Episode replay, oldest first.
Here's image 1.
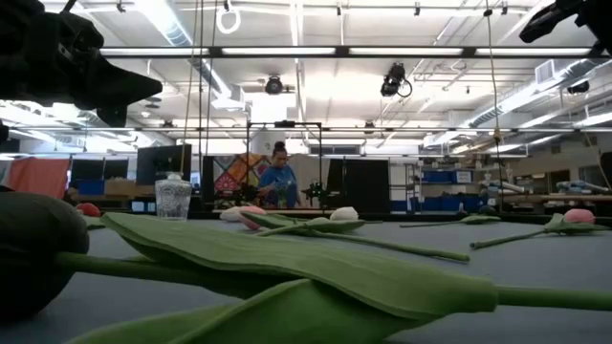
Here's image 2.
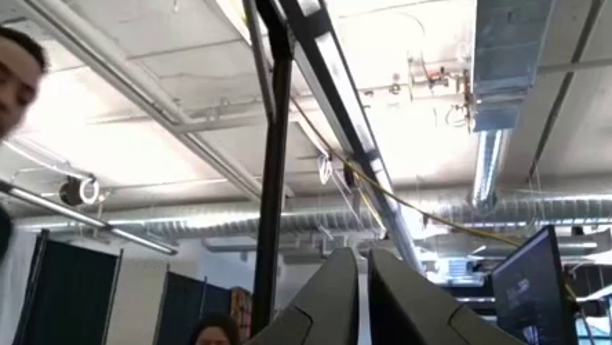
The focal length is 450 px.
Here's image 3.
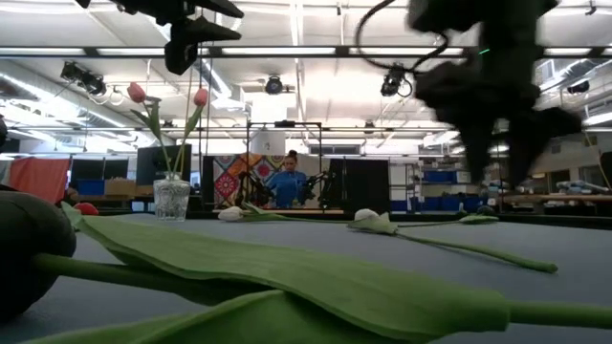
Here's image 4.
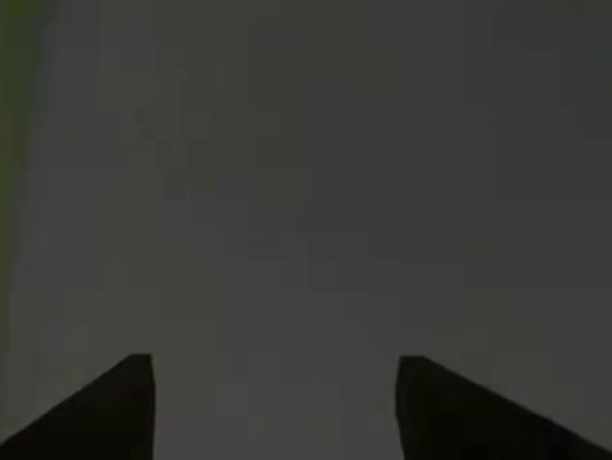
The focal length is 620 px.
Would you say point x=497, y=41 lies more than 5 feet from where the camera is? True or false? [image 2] true
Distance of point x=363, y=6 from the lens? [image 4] 0.5 feet from the camera.
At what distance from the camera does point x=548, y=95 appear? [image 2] About 10.2 feet from the camera.
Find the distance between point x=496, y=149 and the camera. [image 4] Estimated at 0.5 feet.
